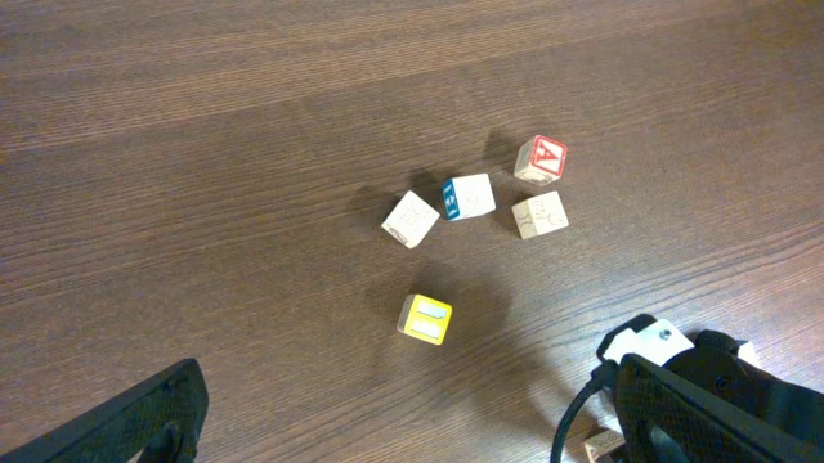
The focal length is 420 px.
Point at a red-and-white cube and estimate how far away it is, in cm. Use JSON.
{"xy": [542, 153], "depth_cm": 35.1}
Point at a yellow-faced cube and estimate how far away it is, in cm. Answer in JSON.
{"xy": [425, 315], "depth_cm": 30.7}
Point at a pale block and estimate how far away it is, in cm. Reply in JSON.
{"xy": [410, 220], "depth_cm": 31.6}
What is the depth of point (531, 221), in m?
0.34
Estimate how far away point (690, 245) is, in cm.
40.7
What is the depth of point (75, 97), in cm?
30.6
